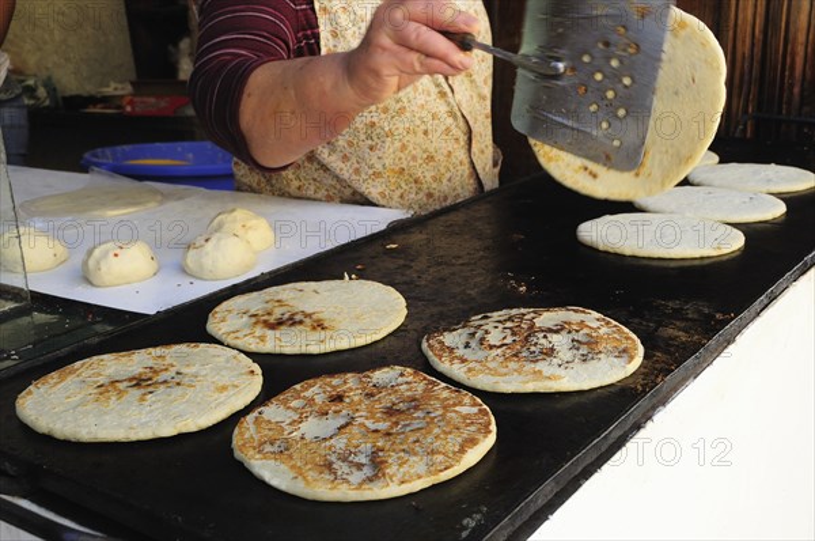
Please report the distance between the lens and the spatula handle. Reply in plain English.
=> Looks like 1146 millimeters.
How far into the scene is the cooking tortilla @ column 363, row 437, counting from the camera? Reply in plain English.
=> It's roughly 1019 millimeters from the lens.
How far is the raw dough ball @ column 120, row 264 from where the picture was taken? Reply in plain English.
=> Around 1367 millimeters.
Depth of point column 272, row 420 from the viewer? Reply in plain English.
=> It's 1042 millimeters away.
For this image, determine the depth of point column 730, row 355. Reply in plain English.
=> Looks like 1192 millimeters.
Report the depth value at point column 769, row 305. Reply in plain English.
=> It's roughly 1283 millimeters from the lens.
How far does point column 201, row 328 lie from the point of view of this shot? Reply in plain English.
=> Looks like 1229 millimeters.
